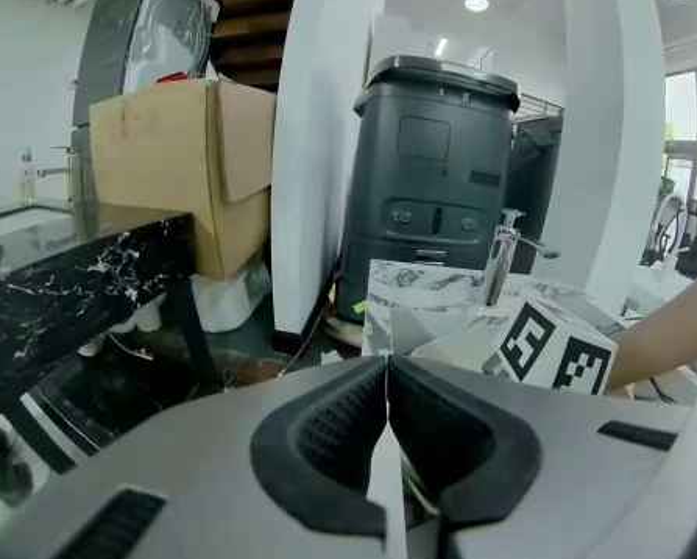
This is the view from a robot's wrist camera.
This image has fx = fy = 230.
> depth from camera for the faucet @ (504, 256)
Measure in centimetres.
From where the picture was taken, the faucet @ (504, 256) is about 35.3cm away.
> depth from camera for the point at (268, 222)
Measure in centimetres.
From where the picture was taken, the point at (268, 222) is about 75.0cm away.
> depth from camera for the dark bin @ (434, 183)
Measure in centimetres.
From where the picture was taken, the dark bin @ (434, 183) is about 67.2cm away.
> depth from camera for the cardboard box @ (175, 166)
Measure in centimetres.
From where the picture was taken, the cardboard box @ (175, 166) is about 45.1cm away.
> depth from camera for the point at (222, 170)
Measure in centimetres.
From where the picture was taken, the point at (222, 170) is about 46.1cm away.
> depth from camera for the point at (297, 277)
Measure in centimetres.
From where the picture was taken, the point at (297, 277) is about 77.9cm away.
